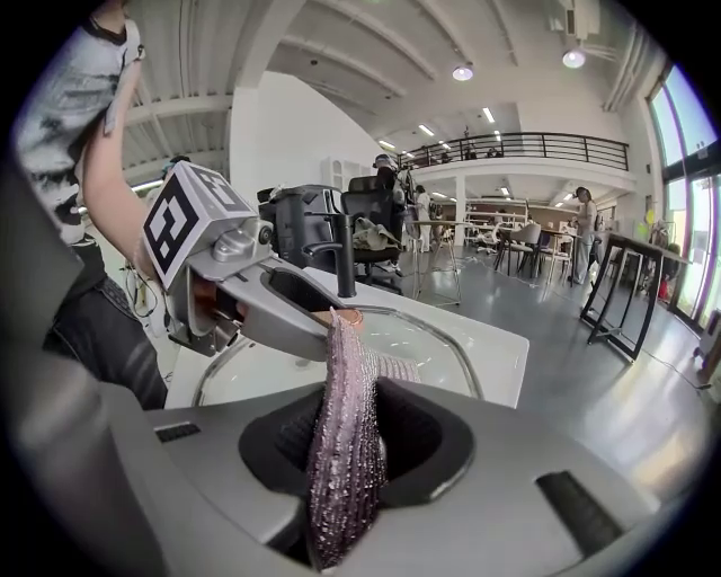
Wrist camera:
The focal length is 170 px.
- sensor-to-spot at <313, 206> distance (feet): 4.6
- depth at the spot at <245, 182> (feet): 4.2
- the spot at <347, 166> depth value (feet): 8.7
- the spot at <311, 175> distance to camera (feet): 8.1
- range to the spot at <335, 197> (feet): 5.1
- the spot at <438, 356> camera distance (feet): 0.6
